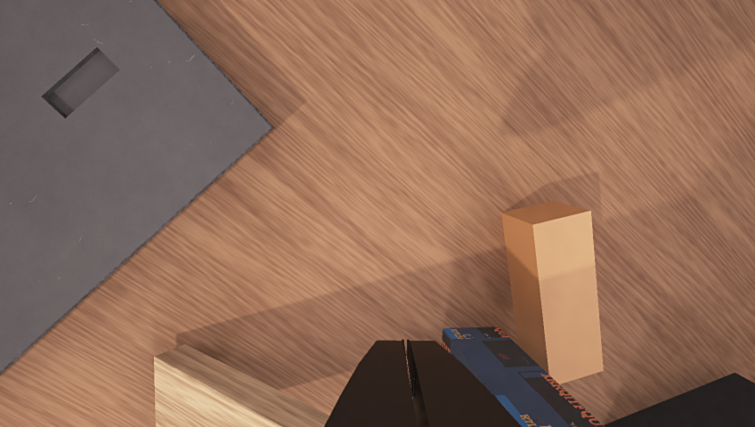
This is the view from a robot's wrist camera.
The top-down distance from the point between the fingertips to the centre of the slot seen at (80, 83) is 140 millimeters.
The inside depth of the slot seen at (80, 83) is 5 millimeters.
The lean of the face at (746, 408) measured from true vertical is 0°.
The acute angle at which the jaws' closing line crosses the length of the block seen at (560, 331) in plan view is 79°.
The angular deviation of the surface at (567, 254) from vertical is 90°.
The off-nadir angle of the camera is 15°.
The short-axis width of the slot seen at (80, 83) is 12 millimeters.
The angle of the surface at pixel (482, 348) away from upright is 0°.
